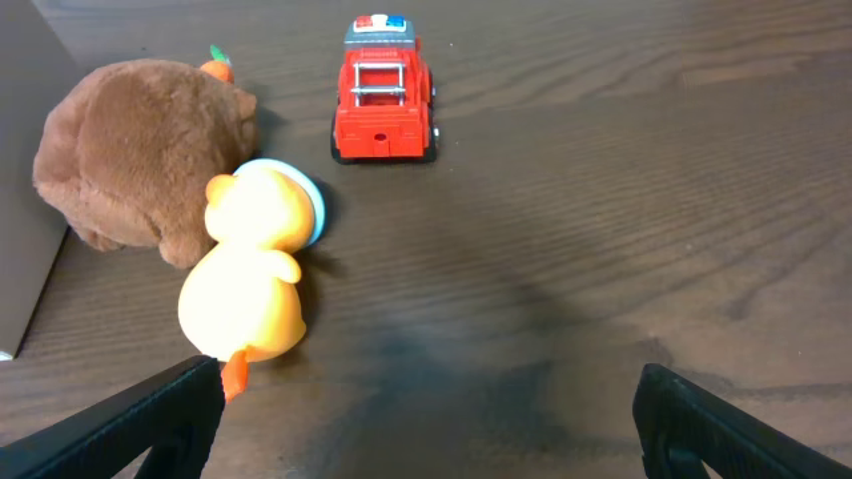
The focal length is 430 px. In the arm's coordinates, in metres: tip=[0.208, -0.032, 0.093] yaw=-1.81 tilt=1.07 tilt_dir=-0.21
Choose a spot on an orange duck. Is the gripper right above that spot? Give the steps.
Orange duck: at (250, 272)
Spot straight below the gripper: (432, 472)
Gap right in the image ≈ -0.077 m
Gap up in the image ≈ 0.069 m
Image right, in the arm's axes = (cos(yaw), sin(yaw)) = (cos(-1.81), sin(-1.81)) = (-0.237, -0.972)
Image up, in the arm's axes = (-sin(yaw), cos(yaw)) = (0.972, -0.237)
Move = gap right × image right + gap up × image up = -0.077 × (-0.237, -0.972) + 0.069 × (0.972, -0.237) = (0.085, 0.058) m
New position = tip + move = (0.208, -0.032) + (0.085, 0.058) = (0.293, 0.026) m
Length of the move = √(0.085² + 0.058²) = 0.103 m
Lined up (within 0.02 m)? 0.103 ≥ 0.02, so no
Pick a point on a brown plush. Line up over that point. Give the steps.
Brown plush: at (140, 152)
Spot straight below the gripper: (432, 472)
Gap right in the image ≈ -0.133 m
Gap up in the image ≈ 0.119 m
Image right, in the arm's axes = (cos(yaw), sin(yaw)) = (cos(-1.81), sin(-1.81)) = (-0.237, -0.972)
Image up, in the arm's axes = (-sin(yaw), cos(yaw)) = (0.972, -0.237)
Move = gap right × image right + gap up × image up = -0.133 × (-0.237, -0.972) + 0.119 × (0.972, -0.237) = (0.147, 0.101) m
New position = tip + move = (0.208, -0.032) + (0.147, 0.101) = (0.355, 0.069) m
Length of the move = √(0.147² + 0.101²) = 0.178 m
Lined up already (within 0.02 m)? 0.178 ≥ 0.02, so no
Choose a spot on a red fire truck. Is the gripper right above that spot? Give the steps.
Red fire truck: at (384, 91)
Spot straight below the gripper: (432, 472)
Gap right in the image ≈ -0.025 m
Gap up in the image ≈ 0.174 m
Image right, in the arm's axes = (cos(yaw), sin(yaw)) = (cos(-1.81), sin(-1.81)) = (-0.237, -0.972)
Image up, in the arm's axes = (-sin(yaw), cos(yaw)) = (0.972, -0.237)
Move = gap right × image right + gap up × image up = -0.025 × (-0.237, -0.972) + 0.174 × (0.972, -0.237) = (0.175, -0.017) m
New position = tip + move = (0.208, -0.032) + (0.175, -0.017) = (0.383, -0.049) m
Length of the move = √(0.175² + (-0.017)²) = 0.176 m
Lined up (within 0.02 m)? 0.176 ≥ 0.02, so no
